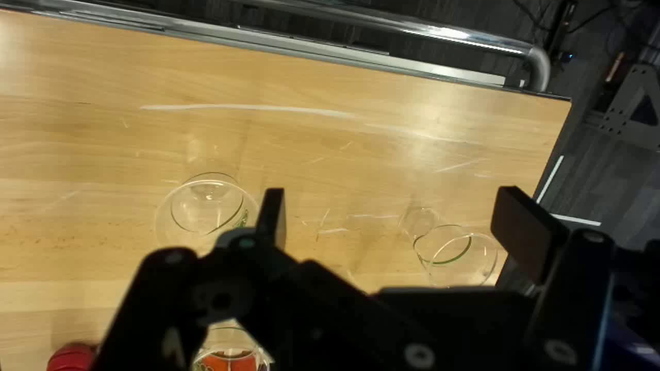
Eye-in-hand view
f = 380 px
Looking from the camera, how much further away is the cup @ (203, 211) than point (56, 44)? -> 10.5 cm
